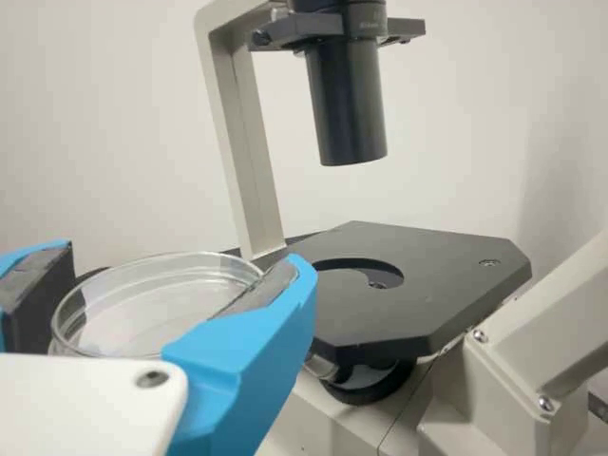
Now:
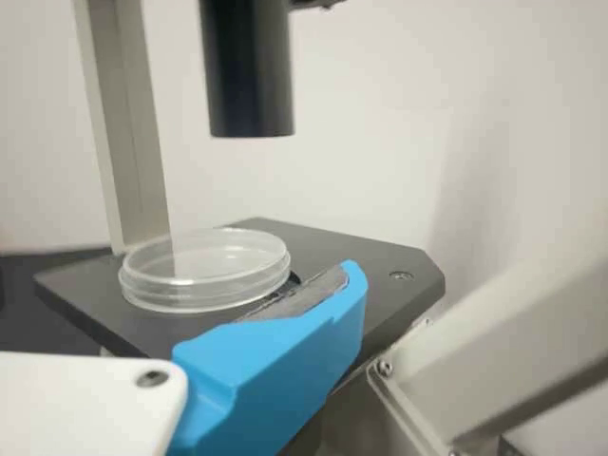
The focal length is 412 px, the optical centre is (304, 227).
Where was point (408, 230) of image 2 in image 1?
hidden
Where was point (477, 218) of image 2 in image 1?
[577, 233]
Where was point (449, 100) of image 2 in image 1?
[541, 121]
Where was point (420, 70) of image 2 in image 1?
[509, 96]
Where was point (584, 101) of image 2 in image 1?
out of view
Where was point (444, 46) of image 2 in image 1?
[532, 72]
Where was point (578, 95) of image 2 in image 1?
out of view
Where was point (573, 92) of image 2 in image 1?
out of view
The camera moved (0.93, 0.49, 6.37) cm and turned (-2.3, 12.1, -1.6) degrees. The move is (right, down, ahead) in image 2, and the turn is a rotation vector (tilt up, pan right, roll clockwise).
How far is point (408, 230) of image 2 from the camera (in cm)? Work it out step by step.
Match in image 1: hidden, so can't triangulate
Depth ≈ 53.1 cm
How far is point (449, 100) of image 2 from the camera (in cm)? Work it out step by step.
Match in image 1: (541, 121)
Lens distortion: small
Without the rotation = (541, 121) rotated by (2.3, -12.1, 1.6) degrees = (441, 119)
Disparity in y = 119 - 100 = 19 px
Pixels from centre = 119 - 227 = -108 px
Depth = (focal length · move down - pixels from centre · move ahead) / disparity = (412 · 0.49 - (-108) · 6.37) / 19 = (201.88 - (-687.96)) / 19 = 889.84 / 19 = 46.8 cm
